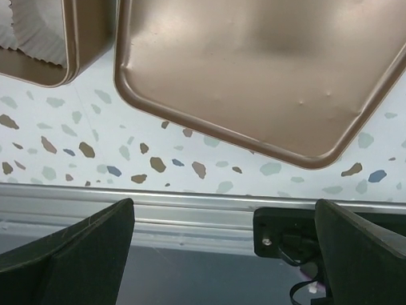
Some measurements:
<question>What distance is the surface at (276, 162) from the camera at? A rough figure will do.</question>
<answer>The camera is 11 inches from the surface at (276, 162).</answer>
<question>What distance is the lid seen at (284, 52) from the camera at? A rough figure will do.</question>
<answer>The camera is 8 inches from the lid seen at (284, 52).</answer>
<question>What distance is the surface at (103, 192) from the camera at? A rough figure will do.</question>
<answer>The camera is 14 inches from the surface at (103, 192).</answer>
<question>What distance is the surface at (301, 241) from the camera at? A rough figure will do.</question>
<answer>The camera is 12 inches from the surface at (301, 241).</answer>
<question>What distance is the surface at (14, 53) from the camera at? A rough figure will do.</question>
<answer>The camera is 9 inches from the surface at (14, 53).</answer>
